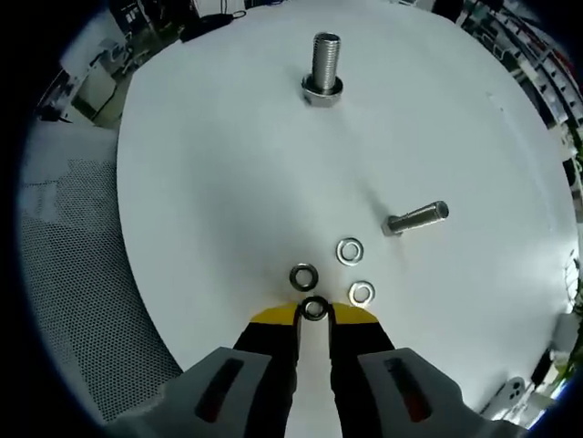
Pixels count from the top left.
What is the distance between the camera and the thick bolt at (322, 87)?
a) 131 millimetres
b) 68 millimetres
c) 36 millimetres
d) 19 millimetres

a)

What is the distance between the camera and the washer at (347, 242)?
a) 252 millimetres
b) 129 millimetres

b)

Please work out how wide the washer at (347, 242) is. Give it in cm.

1.9 centimetres.

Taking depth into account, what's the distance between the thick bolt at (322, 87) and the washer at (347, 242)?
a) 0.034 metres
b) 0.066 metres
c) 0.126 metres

c)

